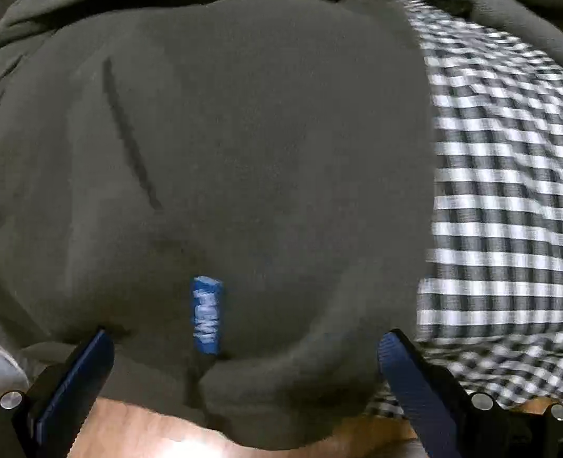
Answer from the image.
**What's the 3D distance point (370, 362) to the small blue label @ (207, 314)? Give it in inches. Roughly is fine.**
roughly 3 inches

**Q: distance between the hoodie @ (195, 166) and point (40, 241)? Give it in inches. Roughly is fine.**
roughly 4 inches

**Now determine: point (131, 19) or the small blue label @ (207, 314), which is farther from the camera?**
point (131, 19)

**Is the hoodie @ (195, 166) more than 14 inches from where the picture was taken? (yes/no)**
no

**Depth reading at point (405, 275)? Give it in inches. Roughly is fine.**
roughly 6 inches

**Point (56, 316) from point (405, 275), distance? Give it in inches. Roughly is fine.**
roughly 8 inches

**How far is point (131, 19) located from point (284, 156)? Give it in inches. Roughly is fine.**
roughly 8 inches

